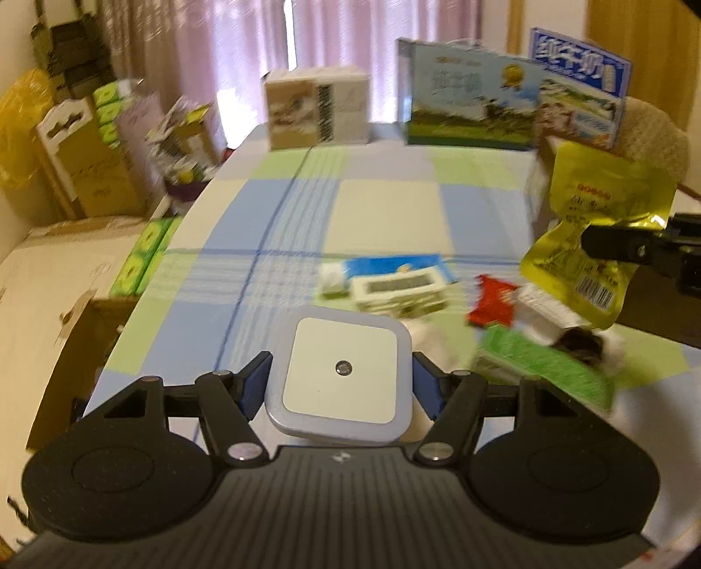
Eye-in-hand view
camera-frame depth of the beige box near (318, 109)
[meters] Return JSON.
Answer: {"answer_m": 0.512}
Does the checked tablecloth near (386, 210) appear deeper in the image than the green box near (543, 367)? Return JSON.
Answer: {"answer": true}
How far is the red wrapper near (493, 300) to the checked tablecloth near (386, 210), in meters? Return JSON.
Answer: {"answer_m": 0.191}
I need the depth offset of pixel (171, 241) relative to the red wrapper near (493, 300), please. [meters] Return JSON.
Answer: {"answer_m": 0.098}
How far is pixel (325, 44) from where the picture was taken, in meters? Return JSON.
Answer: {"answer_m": 1.187}
